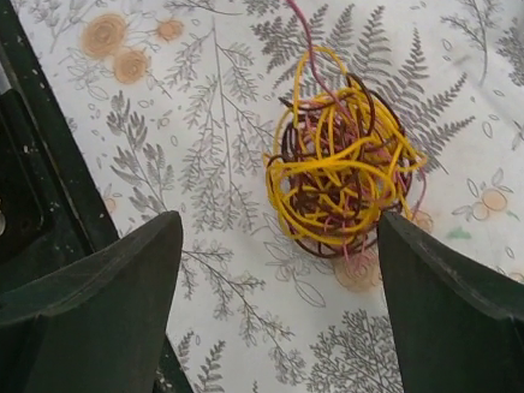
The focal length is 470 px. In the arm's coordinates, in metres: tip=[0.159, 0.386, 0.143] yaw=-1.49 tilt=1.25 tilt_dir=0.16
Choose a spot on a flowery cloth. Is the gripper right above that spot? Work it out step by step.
Flowery cloth: pixel (166, 37)
Where the gripper would land: (336, 275)
Gap right in the image: about -0.116 m
Gap up in the image: about 0.173 m
Image right, in the arm's axes = (cos(yaw), sin(yaw)) = (cos(-1.49), sin(-1.49)) = (0.081, -0.997)
Image up, in the arm's axes = (-sin(yaw), cos(yaw)) = (0.997, 0.081)
Move = gap right * image right + gap up * image up = -0.116 * (0.081, -0.997) + 0.173 * (0.997, 0.081) = (0.163, 0.130) m
Target = tip + move = (0.159, 0.386) + (0.163, 0.130) = (0.322, 0.516) m
Distance to move = sqrt(0.163^2 + 0.130^2) = 0.208 m
Lined up (within 0.02 m)? 0.208 >= 0.02, so no
